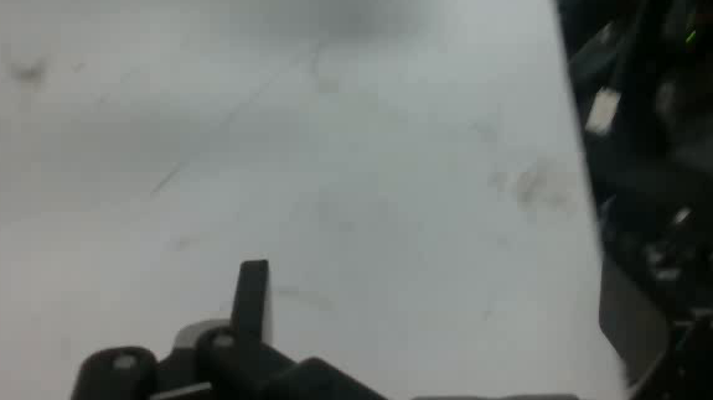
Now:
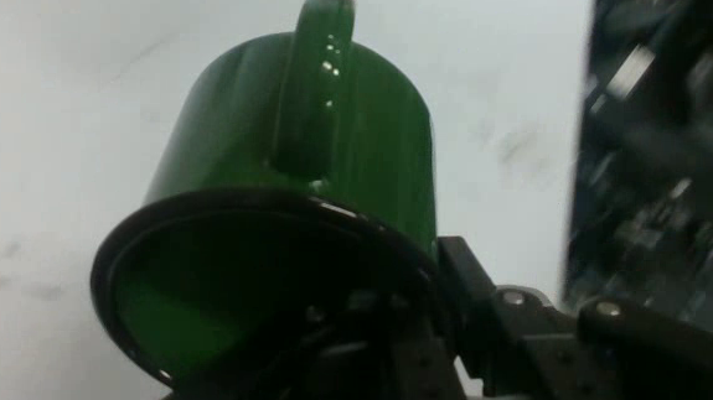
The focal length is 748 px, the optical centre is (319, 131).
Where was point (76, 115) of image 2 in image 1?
[110, 255]
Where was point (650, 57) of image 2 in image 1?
[616, 95]
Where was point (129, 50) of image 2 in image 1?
[149, 180]
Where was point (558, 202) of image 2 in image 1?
[586, 226]
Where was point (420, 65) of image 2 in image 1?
[422, 129]
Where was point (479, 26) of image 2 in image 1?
[465, 83]
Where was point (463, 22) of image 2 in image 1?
[449, 83]
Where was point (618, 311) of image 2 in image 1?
on the gripper
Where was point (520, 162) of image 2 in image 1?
[540, 197]
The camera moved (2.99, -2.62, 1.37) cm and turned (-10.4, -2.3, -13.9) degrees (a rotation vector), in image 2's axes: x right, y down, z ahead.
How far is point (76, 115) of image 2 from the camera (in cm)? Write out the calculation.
In image 1: (110, 255)
Lens distortion: small
Without the rotation = (110, 255) rotated by (10.4, 2.3, 13.9) degrees = (136, 70)
Parallax in x = 136 − 76 = 60 px
Pixels from centre = 136 − 319 = -183 px
Depth = (focal length × move right − pixels from centre × move ahead) / parallax = (748 × 2.99 − (-183) × 1.37) / 60 = (2236.52 − (-250.71)) / 60 = 2487.23 / 60 = 41.5 cm
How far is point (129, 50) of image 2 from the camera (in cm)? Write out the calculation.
In image 1: (149, 180)
Lens distortion: small
Without the rotation = (149, 180) rotated by (10.4, 2.3, 13.9) degrees = (188, 6)
Parallax in x = 188 − 129 = 59 px
Pixels from centre = 188 − 319 = -131 px
Depth = (focal length × move right − pixels from centre × move ahead) / parallax = (748 × 2.99 − (-131) × 1.37) / 59 = (2236.52 − (-179.47)) / 59 = 2415.99 / 59 = 40.9 cm
